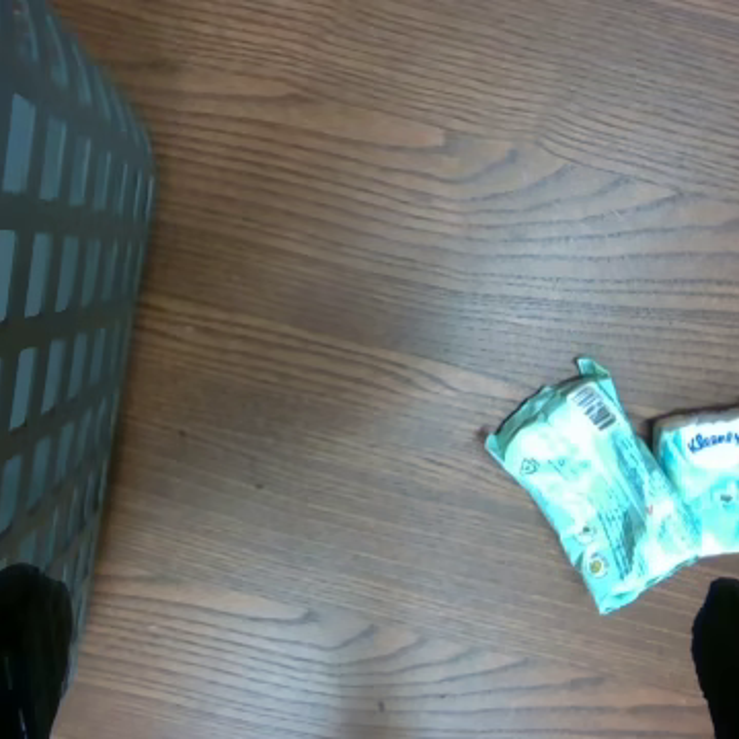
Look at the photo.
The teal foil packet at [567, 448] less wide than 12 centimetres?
Yes.
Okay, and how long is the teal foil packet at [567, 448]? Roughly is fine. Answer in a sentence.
I'd guess 12 centimetres.
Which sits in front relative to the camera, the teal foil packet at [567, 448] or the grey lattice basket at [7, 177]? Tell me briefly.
Should be the grey lattice basket.
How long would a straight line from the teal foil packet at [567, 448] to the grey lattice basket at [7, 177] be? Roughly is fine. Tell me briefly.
29 centimetres or so.
